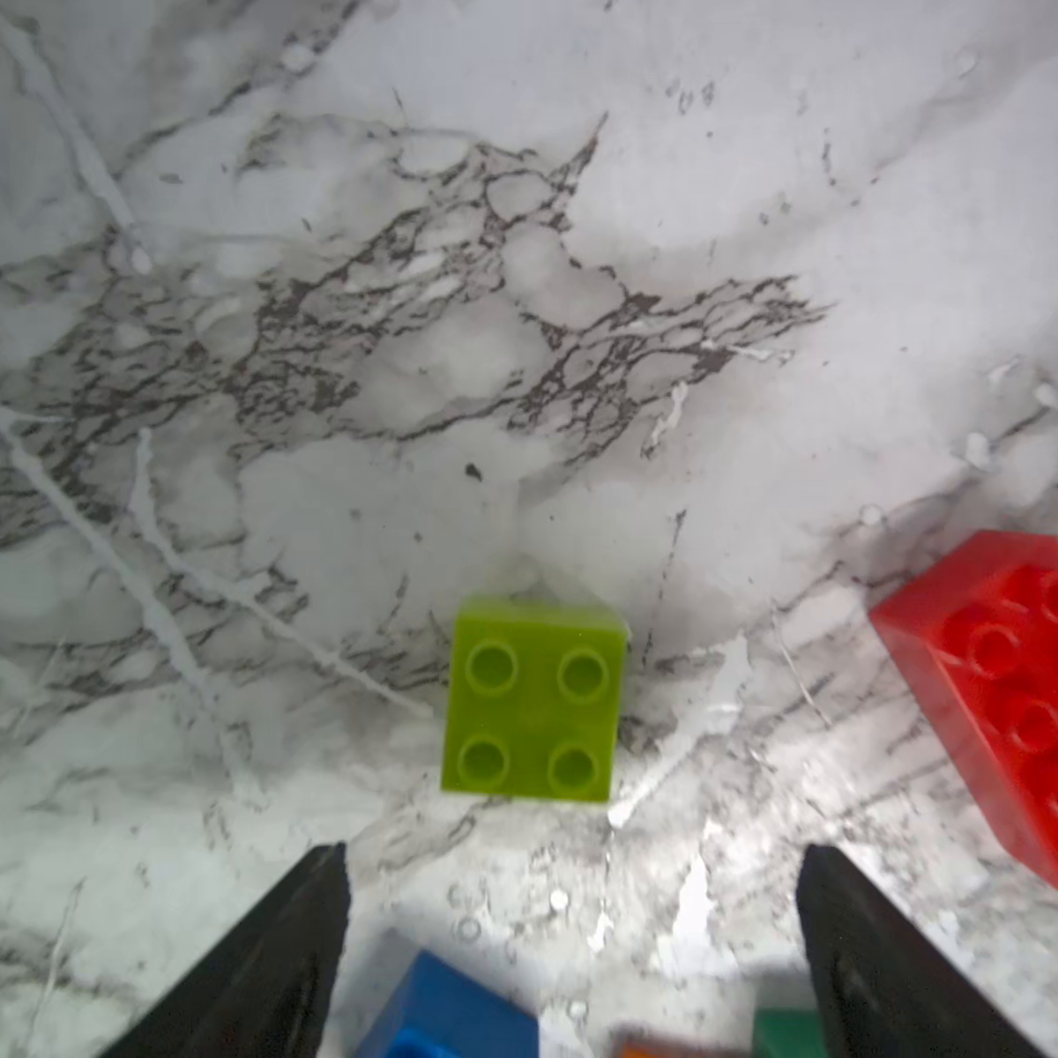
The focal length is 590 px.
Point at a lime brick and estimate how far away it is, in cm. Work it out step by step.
Position in the image: (537, 659)
Endpoints: (449, 692), (619, 708)
Span in the image = √((619 - 449)² + (708 - 692)²) = 171 px
True span ≈ 3.0 cm
Distance from the camera = focal length · true span / span in the image = 590 · 3.0 / 171 = 10.4 cm
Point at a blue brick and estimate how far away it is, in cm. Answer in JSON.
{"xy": [443, 1019], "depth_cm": 11.5}
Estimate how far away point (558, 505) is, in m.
0.12
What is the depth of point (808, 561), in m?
0.12
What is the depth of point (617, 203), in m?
0.11
